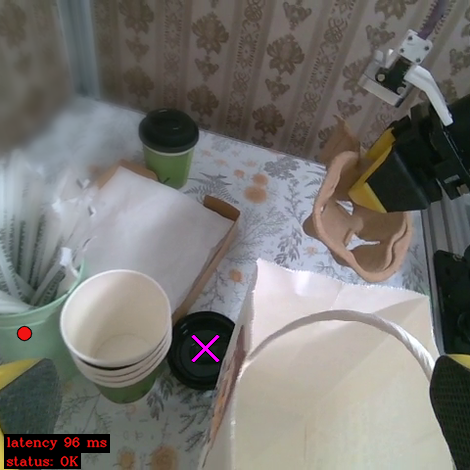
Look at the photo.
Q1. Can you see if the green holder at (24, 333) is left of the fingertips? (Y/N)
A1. Y

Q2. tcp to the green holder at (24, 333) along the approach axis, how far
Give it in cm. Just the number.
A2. 18.5

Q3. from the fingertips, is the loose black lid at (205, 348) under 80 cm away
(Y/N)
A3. Y

